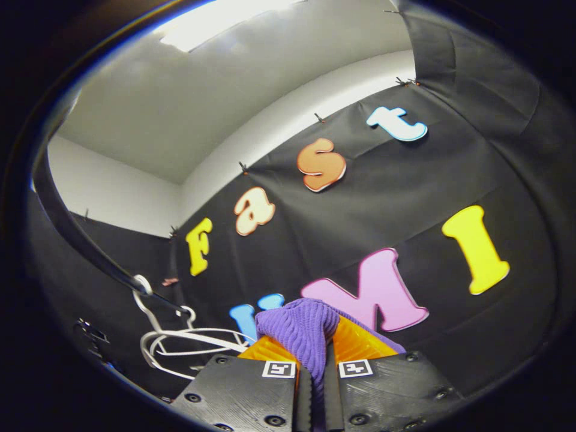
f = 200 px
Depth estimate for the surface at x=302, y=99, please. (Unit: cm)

~162.3 cm

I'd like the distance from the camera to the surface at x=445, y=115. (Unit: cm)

~46.9 cm

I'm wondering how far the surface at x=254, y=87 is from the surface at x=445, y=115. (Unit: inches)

~70.4 in

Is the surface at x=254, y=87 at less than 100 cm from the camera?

no

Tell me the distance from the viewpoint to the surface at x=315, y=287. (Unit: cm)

~55.5 cm

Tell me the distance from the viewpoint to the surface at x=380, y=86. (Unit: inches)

~45.4 in

